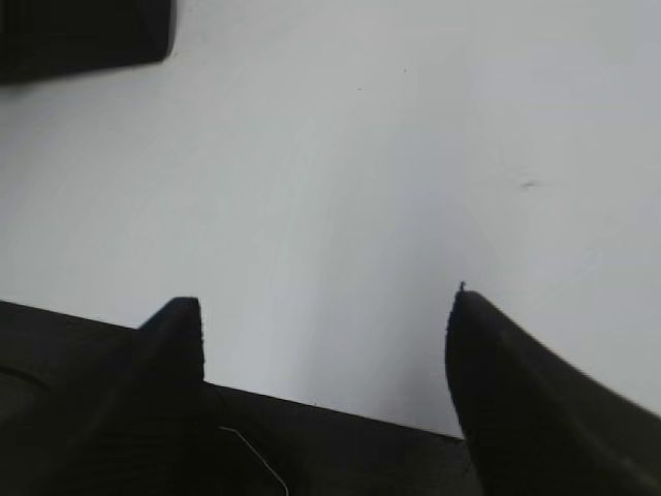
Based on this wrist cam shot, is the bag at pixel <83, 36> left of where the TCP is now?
Yes

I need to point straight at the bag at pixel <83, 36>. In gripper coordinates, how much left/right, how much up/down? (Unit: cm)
left 17.3 / up 4.7

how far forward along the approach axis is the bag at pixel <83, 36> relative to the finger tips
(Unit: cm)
30.4

